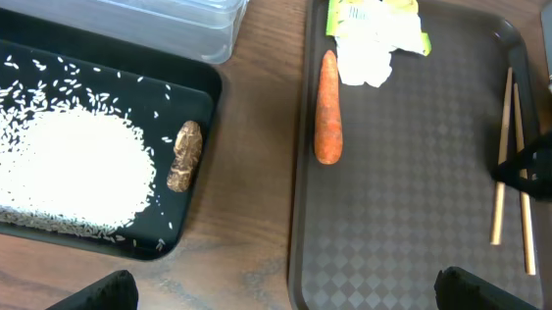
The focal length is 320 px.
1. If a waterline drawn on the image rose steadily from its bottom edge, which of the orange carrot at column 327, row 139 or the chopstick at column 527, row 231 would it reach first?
The chopstick.
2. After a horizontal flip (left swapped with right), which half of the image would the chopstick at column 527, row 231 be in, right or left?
Left.
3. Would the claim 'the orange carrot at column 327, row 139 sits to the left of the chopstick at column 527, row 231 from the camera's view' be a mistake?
No.
